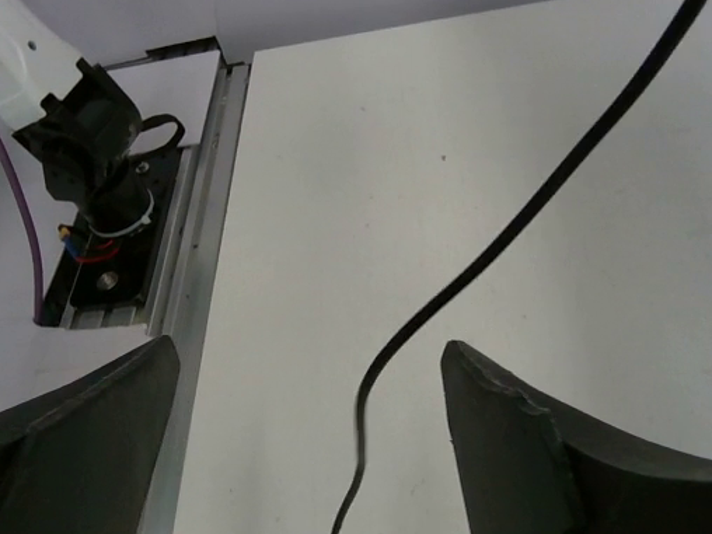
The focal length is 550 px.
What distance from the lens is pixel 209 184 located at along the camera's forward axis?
564 millimetres

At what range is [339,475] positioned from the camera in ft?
1.127

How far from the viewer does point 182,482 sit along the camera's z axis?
0.355 metres

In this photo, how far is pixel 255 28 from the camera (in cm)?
71.1

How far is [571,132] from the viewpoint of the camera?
1.673 ft

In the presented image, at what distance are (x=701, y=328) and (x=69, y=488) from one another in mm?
396

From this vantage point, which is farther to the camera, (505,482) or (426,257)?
(426,257)

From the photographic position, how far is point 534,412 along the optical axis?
9.5cm

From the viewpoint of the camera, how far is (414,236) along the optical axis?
1.512 ft

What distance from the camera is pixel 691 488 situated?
2.01 inches

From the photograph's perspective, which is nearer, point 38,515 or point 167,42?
point 38,515

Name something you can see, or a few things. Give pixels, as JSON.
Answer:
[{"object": "cable", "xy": [499, 243]}]

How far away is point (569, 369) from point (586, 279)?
0.077 meters

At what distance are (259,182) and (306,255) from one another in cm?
11.3

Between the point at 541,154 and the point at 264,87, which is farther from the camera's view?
the point at 264,87

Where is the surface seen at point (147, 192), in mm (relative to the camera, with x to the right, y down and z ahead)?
(-198, -70, 515)

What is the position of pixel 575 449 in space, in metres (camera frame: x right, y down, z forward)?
(0.031, 0.026, 0.079)

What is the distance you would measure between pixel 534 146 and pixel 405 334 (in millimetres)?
230
